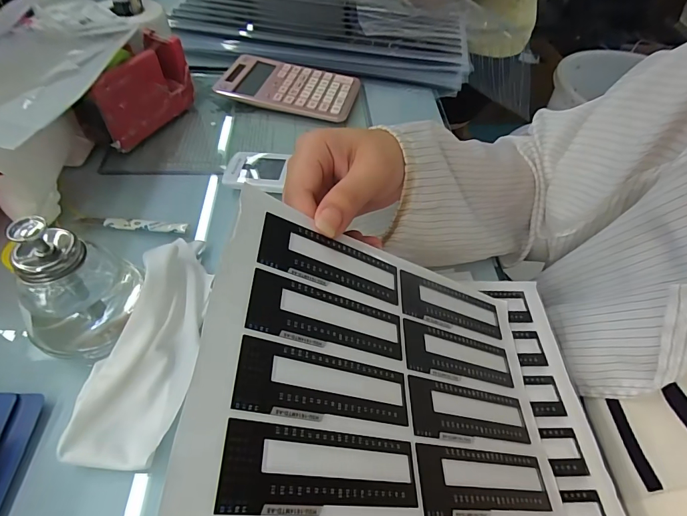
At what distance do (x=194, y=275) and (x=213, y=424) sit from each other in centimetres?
19.8

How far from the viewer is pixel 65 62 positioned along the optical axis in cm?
35.5

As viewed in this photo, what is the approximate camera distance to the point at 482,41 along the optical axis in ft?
2.816

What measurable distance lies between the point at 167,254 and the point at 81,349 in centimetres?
8.8

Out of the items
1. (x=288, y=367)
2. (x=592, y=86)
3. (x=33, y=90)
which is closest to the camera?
(x=288, y=367)

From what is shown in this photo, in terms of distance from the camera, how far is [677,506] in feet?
0.684

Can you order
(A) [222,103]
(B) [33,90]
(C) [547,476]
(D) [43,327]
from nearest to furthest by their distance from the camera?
(C) [547,476], (D) [43,327], (B) [33,90], (A) [222,103]

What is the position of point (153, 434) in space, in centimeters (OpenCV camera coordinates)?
(-12.3, 11.4, 24.4)

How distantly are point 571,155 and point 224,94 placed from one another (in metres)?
0.401

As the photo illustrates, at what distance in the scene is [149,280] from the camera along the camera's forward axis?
0.280 m

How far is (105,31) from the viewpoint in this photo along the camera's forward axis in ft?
1.368

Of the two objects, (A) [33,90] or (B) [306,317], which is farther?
(A) [33,90]

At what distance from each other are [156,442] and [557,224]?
0.332 meters

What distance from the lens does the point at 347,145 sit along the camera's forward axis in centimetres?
23.5

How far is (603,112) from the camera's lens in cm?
26.3

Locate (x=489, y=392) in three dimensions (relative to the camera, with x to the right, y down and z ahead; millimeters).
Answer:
(87, 80, 223)

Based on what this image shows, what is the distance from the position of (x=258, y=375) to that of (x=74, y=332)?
0.193m

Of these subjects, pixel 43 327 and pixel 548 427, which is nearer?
pixel 548 427

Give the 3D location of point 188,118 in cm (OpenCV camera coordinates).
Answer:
(-20.0, -17.9, 48.2)

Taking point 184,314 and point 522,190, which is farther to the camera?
point 522,190

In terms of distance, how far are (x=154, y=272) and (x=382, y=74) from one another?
425mm

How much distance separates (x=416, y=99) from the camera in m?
0.552

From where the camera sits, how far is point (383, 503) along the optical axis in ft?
0.504
